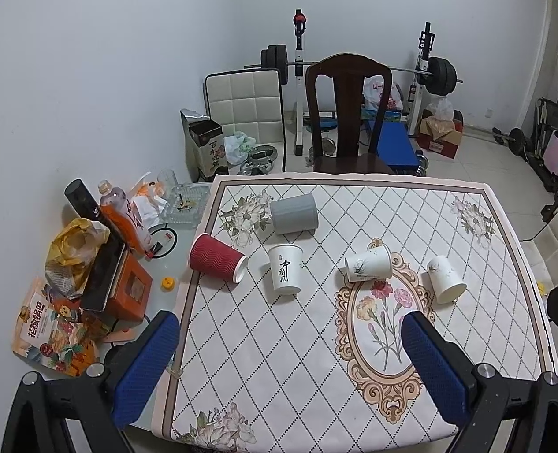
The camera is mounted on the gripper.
- How far is pixel <495, 113> beyond pixel <351, 364> as seen from the camera?
- 1.60 m.
- the depth at pixel <392, 93>?
- 1.86 m.
- Give me the range from the camera to pixel <411, 123>.
- 2.05 m.
- Can you measure pixel <392, 93> to pixel <351, 364>?
- 2.09 m.
- How far is pixel <277, 20> from where the picture was taken?
- 1.69 m.
- What distance is there between pixel <495, 113> and pixel <277, 20>?
- 2.41 m.
- Can you tell how far pixel <417, 69> is from the camera?
- 1.71 m.
